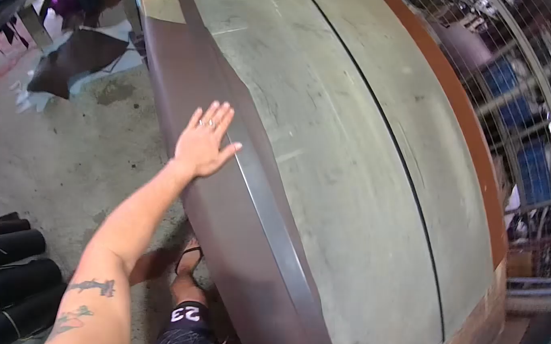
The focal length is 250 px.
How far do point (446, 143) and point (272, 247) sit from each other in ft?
2.386

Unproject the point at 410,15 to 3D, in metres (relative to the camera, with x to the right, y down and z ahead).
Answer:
(0.761, -0.828, 0.995)

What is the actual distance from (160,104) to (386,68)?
739 millimetres

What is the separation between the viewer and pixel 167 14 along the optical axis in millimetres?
565

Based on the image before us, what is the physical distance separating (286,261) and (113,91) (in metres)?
1.476

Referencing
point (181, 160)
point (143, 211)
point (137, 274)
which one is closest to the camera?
point (143, 211)

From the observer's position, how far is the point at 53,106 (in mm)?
1147

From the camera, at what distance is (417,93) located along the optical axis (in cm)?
77.3

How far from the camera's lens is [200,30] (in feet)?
1.908

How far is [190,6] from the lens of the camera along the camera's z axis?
0.590 meters

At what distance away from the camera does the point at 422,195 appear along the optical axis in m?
0.671

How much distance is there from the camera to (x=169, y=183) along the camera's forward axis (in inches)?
16.13

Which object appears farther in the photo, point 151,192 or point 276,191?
point 276,191

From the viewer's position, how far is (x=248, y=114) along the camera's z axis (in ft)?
1.875

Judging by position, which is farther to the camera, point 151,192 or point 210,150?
point 210,150

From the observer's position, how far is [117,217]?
0.308m

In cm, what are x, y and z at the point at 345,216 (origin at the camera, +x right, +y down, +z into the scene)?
(17.2, 10.8, 58.5)

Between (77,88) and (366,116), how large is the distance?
171.9 cm

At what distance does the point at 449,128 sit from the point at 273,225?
77.3cm

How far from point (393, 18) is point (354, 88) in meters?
0.551

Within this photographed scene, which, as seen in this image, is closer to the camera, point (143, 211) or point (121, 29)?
point (143, 211)

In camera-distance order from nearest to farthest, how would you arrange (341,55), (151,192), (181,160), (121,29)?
(151,192) < (181,160) < (341,55) < (121,29)

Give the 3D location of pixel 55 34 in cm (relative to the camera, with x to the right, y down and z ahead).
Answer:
(-172.8, -112.0, 114.5)
